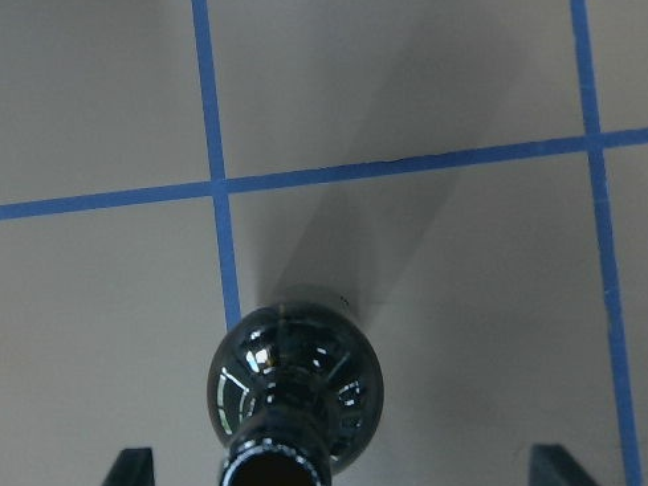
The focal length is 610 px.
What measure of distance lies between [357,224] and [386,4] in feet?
0.470

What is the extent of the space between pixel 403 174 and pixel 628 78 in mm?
153

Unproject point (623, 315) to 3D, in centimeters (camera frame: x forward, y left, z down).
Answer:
(39.7, -18.9, 4.6)

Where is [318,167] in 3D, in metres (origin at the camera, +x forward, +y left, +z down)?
(0.399, 0.004, -0.049)

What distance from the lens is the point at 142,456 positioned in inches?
5.53

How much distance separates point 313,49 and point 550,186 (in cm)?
17.5

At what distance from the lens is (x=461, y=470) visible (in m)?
0.399

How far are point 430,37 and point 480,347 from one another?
201mm

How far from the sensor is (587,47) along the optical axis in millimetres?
395

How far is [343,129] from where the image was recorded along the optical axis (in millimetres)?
398

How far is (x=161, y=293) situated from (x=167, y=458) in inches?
4.31

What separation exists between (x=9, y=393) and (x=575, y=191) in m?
0.394

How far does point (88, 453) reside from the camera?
402 mm

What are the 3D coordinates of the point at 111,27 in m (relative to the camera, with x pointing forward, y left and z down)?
(0.399, 0.141, -0.144)

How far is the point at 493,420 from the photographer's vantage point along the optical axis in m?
0.399

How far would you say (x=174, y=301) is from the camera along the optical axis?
15.78 inches

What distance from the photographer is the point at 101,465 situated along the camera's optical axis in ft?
1.320

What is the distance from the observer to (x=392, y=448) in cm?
40.0
